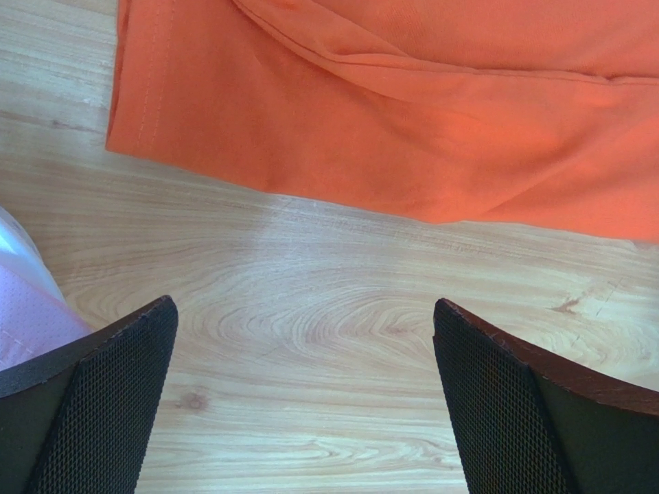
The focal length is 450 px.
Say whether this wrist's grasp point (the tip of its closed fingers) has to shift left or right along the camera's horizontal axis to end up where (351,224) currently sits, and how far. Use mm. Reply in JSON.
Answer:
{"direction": "right", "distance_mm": 20}

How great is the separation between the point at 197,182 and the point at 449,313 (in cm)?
13.9

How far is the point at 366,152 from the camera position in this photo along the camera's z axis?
23.5cm

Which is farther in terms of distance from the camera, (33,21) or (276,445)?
(276,445)

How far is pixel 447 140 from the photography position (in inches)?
9.70

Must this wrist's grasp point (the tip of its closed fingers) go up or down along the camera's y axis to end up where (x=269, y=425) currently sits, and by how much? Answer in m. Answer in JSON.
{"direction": "down", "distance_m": 0.088}

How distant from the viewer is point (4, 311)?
11.1 centimetres

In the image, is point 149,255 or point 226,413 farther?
point 226,413

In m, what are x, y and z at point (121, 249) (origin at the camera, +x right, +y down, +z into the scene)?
(-0.101, 0.001, 0.211)

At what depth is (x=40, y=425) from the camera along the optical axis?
7.0 centimetres

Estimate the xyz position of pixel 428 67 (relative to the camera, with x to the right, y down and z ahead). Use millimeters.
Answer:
(48, -89, 224)

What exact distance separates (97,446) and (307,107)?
0.18m

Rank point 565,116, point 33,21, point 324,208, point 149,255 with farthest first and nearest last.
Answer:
point 565,116, point 324,208, point 149,255, point 33,21

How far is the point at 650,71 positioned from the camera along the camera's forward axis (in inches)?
11.52

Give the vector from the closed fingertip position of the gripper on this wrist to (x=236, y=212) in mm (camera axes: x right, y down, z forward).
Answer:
(-39, -38, 77)

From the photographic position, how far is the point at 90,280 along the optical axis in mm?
209

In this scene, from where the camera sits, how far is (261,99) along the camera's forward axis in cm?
21.3

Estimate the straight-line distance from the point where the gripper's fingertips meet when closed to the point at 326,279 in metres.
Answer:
0.10

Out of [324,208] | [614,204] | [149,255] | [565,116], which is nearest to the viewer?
[149,255]

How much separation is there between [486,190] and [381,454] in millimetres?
189

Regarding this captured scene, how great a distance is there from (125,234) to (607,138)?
29.0cm

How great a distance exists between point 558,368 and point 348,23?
0.586 feet

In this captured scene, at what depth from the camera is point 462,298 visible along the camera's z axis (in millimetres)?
291

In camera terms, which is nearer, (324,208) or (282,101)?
(282,101)

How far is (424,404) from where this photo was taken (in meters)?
0.30

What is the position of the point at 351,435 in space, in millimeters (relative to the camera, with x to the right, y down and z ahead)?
(14, 124, 291)

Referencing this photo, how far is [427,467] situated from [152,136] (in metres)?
0.29
